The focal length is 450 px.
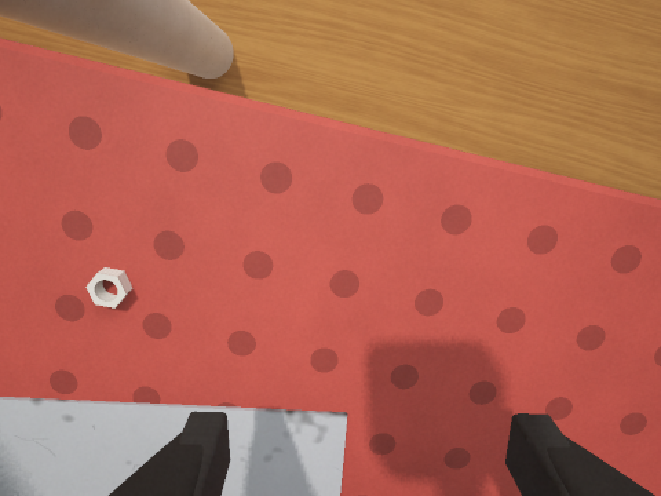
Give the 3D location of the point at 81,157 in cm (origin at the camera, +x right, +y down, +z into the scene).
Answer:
(-6.6, -2.4, 11.9)

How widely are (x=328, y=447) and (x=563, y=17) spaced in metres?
0.92

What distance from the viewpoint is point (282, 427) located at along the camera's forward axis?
0.473 ft

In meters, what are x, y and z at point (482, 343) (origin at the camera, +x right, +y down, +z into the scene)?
(0.046, 0.029, 0.139)

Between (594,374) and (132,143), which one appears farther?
(594,374)

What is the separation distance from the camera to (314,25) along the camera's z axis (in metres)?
0.81

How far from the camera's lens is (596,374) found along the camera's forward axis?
143mm

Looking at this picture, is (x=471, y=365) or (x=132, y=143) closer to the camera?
(x=132, y=143)

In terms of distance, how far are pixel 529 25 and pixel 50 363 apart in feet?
3.01

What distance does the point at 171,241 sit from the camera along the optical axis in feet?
0.42

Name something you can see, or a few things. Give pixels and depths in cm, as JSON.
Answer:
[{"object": "nut", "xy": [102, 294], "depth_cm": 12.8}]

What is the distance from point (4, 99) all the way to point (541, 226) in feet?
0.48

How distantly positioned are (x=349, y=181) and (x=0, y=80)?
0.304 feet

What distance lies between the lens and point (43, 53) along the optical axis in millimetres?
113

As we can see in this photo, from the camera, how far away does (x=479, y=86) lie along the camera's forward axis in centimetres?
84.5

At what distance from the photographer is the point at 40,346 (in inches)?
5.31

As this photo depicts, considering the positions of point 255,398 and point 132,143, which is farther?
point 255,398

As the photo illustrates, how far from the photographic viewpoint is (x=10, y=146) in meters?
0.12
